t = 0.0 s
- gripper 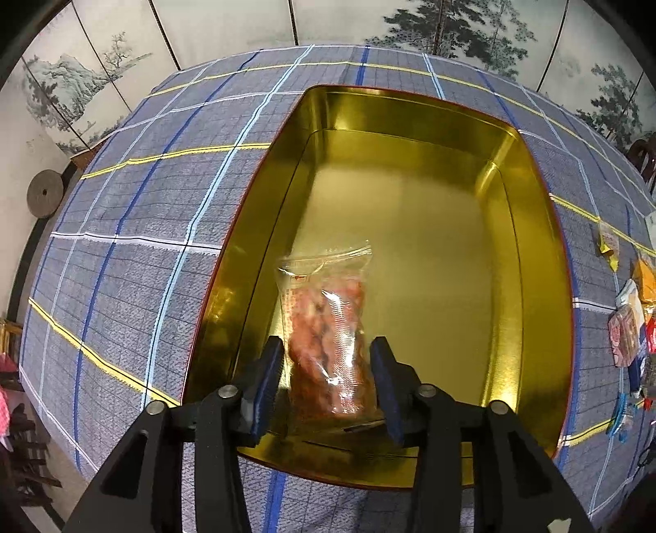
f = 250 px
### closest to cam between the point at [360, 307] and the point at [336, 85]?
the point at [360, 307]

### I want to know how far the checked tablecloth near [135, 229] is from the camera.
18.0cm

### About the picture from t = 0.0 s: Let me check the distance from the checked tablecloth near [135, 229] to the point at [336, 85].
21.2cm

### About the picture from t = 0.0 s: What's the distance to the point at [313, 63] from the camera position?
27.7cm

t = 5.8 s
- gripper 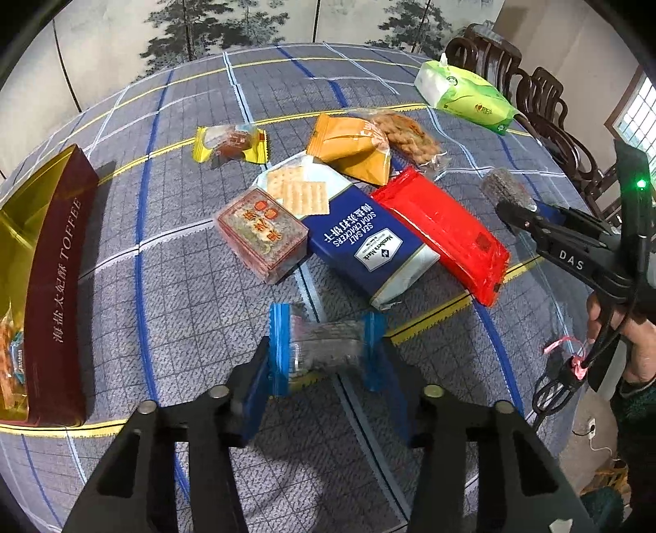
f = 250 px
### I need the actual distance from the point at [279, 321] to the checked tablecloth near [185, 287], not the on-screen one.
6.7cm

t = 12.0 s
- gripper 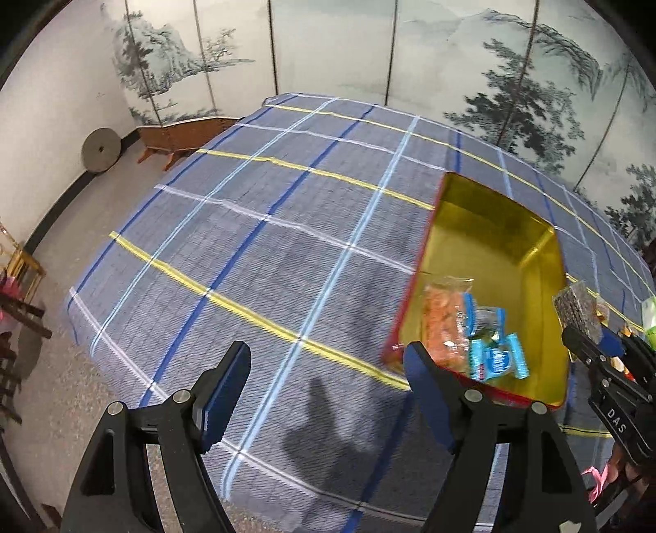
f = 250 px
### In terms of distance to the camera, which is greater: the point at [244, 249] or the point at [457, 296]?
the point at [244, 249]

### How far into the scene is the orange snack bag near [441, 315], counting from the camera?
19.7cm

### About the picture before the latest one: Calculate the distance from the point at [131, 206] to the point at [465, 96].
38.6cm

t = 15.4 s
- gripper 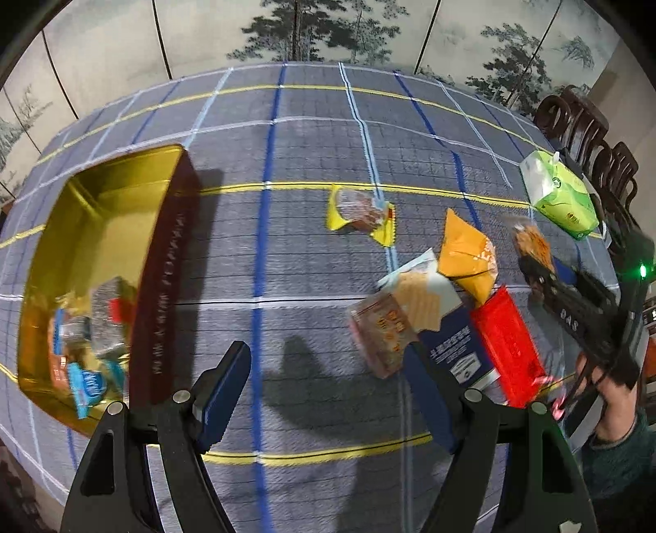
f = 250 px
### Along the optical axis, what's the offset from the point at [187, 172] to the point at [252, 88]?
11.3cm

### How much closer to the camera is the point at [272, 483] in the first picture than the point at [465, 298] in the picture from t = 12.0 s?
9.6cm

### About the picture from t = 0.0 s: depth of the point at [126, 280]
16.1cm

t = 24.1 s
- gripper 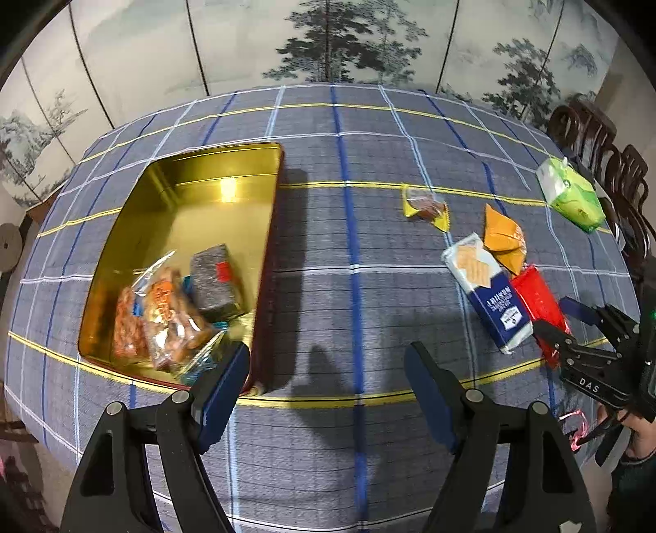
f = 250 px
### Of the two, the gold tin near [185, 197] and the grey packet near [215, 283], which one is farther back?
the gold tin

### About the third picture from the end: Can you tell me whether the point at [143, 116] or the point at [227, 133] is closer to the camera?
the point at [227, 133]

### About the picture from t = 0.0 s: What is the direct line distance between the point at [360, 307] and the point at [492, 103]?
34.7cm

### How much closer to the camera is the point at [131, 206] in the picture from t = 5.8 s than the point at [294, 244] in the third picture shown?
11.1cm

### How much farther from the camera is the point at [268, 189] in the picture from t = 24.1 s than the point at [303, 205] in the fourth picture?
5.5cm

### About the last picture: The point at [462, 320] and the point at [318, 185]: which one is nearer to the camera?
the point at [462, 320]

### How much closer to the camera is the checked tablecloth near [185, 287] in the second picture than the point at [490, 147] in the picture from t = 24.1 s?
20.6cm

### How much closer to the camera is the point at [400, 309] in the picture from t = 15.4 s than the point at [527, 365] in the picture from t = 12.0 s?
2.7cm

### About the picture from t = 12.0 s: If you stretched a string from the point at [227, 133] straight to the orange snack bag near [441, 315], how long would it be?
48.1cm

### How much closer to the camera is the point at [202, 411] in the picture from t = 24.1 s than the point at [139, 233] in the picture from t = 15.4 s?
12.1cm

